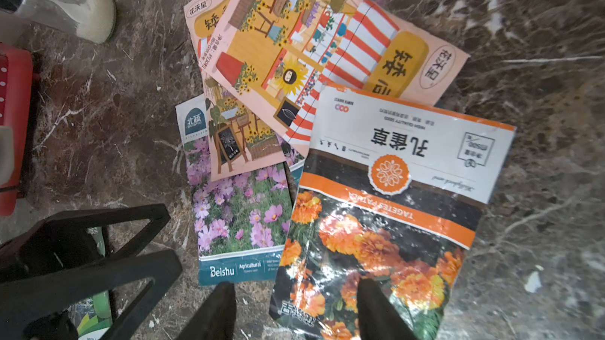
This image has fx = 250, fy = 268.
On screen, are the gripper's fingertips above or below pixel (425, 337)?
Above.
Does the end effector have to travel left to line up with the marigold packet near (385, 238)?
No.
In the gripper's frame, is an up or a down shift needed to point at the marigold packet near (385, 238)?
Down.
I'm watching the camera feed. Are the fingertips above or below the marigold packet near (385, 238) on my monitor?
Below.
